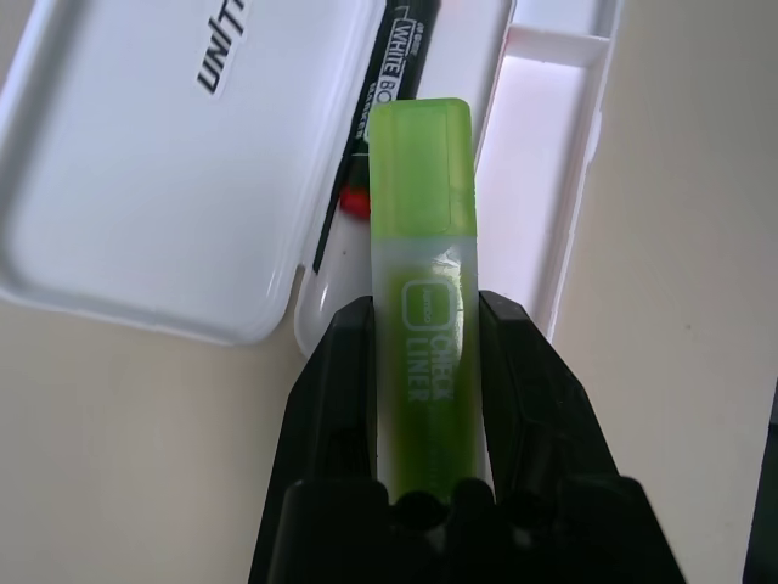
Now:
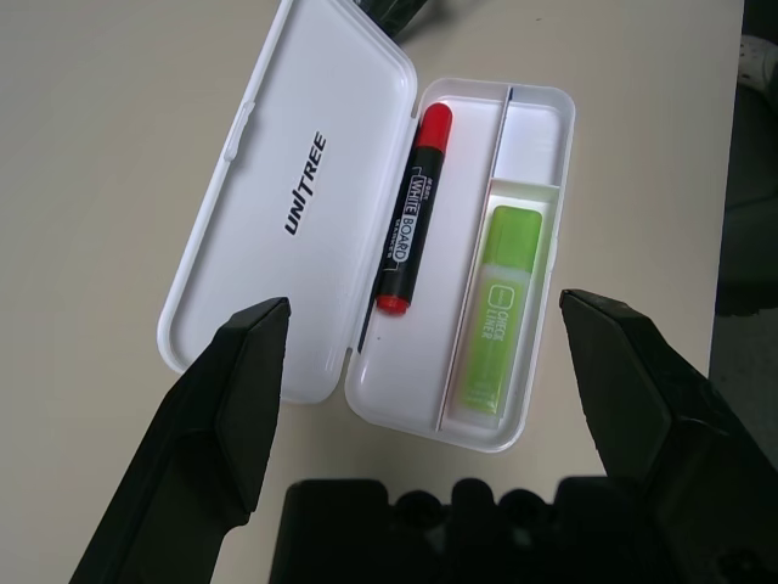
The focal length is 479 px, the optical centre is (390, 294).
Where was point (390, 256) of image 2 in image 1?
[360, 136]
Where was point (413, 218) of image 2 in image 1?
[395, 81]
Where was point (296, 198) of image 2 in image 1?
[214, 34]
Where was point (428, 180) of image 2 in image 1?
[418, 26]
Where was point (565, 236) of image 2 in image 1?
[607, 116]
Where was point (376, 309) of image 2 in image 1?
[340, 212]
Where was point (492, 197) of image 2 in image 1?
[508, 58]
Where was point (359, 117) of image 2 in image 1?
out of view
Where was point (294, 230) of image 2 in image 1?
[214, 86]
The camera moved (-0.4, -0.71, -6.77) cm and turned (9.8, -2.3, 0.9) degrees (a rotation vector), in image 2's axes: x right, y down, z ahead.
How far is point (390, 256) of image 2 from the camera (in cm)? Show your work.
Match in image 1: (360, 136)
Lens distortion: small
Without the rotation = (360, 136) rotated by (-9.8, 2.3, -0.9) degrees = (378, 223)
Shift in y = 223 - 256 = -33 px
Pixels from centre = 223 - 294 = -71 px
Depth = (focal length · move down - pixels from centre · move ahead) / shift = (479 · (-0.71) - (-71) · (-6.77)) / (-33) = (-340.09 - 480.67) / (-33) = -820.76 / (-33) = 24.9 cm
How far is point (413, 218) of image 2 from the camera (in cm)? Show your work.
Match in image 1: (395, 81)
Lens distortion: small
Without the rotation = (395, 81) rotated by (-9.8, 2.3, -0.9) degrees = (411, 173)
Shift in y = 173 - 218 = -45 px
Pixels from centre = 173 - 294 = -121 px
Depth = (focal length · move down - pixels from centre · move ahead) / shift = (479 · (-0.71) - (-121) · (-6.77)) / (-45) = (-340.09 - 819.17) / (-45) = -1159.26 / (-45) = 25.8 cm
